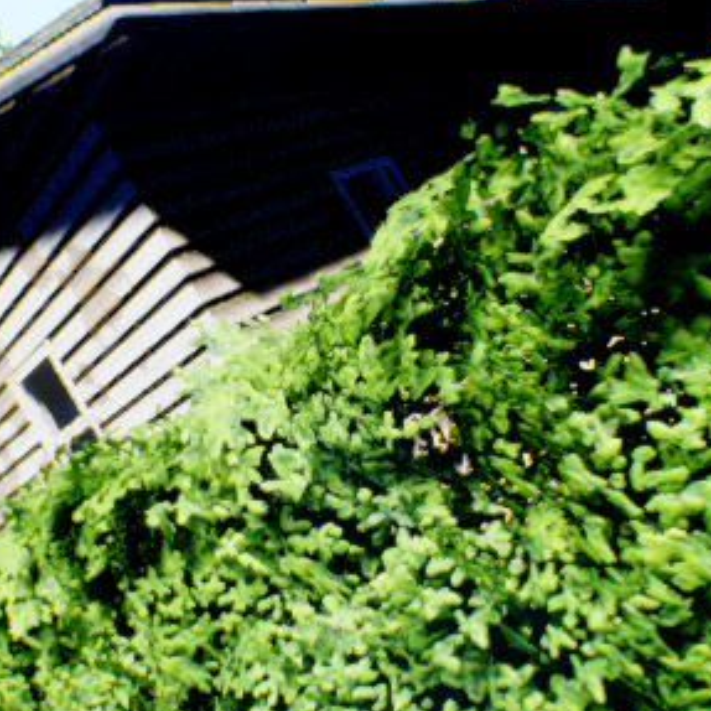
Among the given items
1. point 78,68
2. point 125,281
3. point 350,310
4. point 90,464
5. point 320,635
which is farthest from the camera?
point 125,281

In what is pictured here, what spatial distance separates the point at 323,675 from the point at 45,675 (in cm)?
313

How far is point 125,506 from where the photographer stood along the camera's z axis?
3964 millimetres

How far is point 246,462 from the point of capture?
296 cm

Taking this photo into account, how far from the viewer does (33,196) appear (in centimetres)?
639

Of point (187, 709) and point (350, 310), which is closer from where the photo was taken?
point (350, 310)

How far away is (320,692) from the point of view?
3.53m

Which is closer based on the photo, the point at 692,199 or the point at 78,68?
the point at 692,199

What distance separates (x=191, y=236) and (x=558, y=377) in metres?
4.02

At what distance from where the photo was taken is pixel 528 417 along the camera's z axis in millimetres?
2405

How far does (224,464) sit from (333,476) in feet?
1.57

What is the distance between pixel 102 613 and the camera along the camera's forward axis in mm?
4704

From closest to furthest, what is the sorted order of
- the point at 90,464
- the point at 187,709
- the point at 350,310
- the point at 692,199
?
the point at 692,199 → the point at 350,310 → the point at 90,464 → the point at 187,709

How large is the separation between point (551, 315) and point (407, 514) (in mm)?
811

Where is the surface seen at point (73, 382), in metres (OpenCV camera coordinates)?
(-2.57, 0.24, 7.00)

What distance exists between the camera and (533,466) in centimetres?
407

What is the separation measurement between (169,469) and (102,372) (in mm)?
3034

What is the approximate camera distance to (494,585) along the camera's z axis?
8.55 ft

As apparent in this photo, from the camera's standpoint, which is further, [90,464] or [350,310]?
[90,464]

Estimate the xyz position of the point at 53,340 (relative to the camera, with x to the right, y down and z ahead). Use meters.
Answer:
(-2.74, -0.14, 6.96)

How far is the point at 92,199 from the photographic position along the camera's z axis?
595 centimetres

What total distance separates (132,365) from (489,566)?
15.1 feet

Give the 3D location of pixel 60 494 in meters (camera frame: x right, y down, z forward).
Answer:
(-1.51, 0.70, 3.96)
